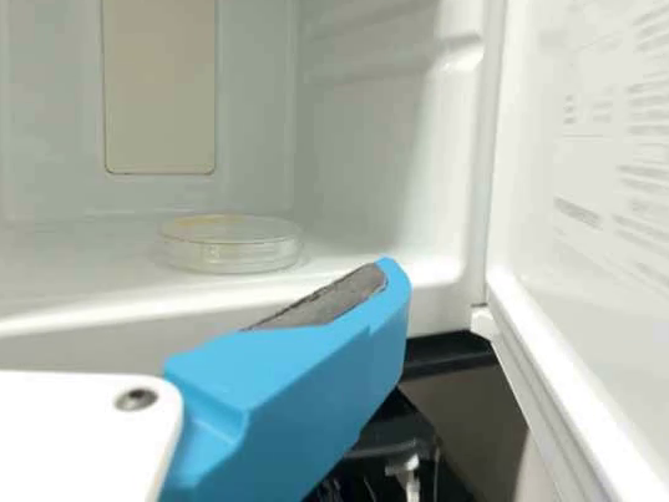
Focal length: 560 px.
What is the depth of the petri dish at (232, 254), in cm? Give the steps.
Real size: about 8.3 cm
Edges: (163, 243), (300, 243)
Size in the image = 300 - 163 = 137 px
Depth = focal length * real size / size in the image = 560 * 8.3 / 137 = 33.9 cm
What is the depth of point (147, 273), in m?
0.32
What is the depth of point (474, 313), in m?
0.34
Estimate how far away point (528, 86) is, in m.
0.31
